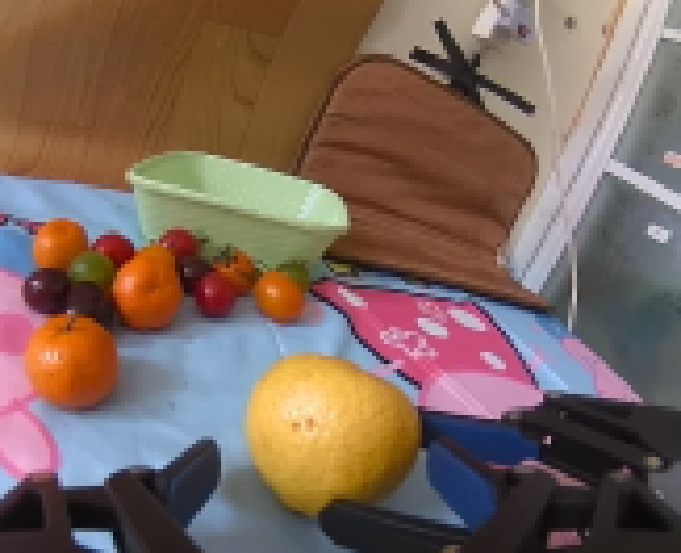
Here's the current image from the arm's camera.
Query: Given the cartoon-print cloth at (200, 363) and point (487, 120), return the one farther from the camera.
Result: point (487, 120)
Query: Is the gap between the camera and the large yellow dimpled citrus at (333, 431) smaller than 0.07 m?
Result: no
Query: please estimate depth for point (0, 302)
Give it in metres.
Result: 0.19
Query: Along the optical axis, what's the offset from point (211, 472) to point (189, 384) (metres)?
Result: 0.08
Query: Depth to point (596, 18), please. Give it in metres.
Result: 0.57
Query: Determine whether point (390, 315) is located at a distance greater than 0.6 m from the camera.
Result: no
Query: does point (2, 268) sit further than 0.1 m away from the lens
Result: yes
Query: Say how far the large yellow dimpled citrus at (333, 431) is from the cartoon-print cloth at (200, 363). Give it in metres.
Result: 0.11
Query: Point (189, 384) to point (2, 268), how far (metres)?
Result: 0.15
